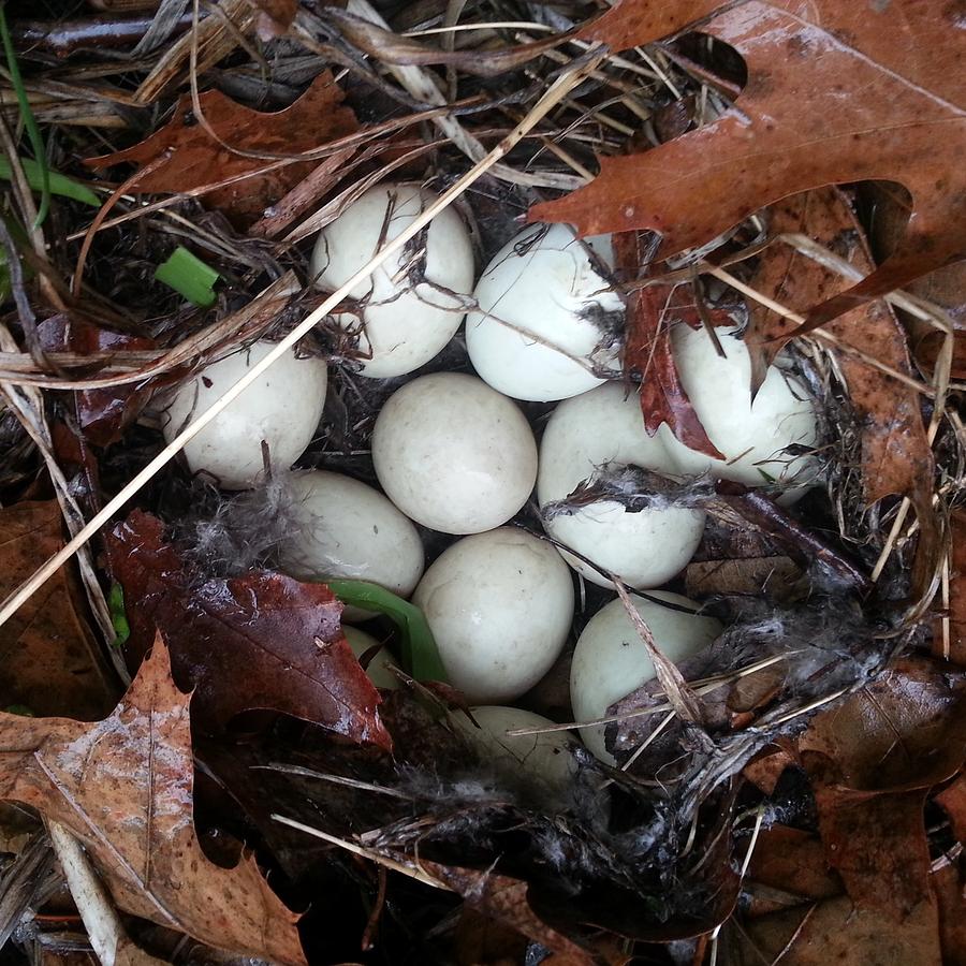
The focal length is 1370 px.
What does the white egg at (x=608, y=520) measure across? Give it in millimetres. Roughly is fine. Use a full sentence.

The white egg at (x=608, y=520) measures 41mm across.

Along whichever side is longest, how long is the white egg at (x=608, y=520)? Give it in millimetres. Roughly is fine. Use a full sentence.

Tip to tip, the white egg at (x=608, y=520) measures about 58mm.

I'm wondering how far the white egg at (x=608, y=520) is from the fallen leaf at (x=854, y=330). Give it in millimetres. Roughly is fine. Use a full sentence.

Measured in 3D, the distance from the fallen leaf at (x=854, y=330) to the white egg at (x=608, y=520) is 86mm.

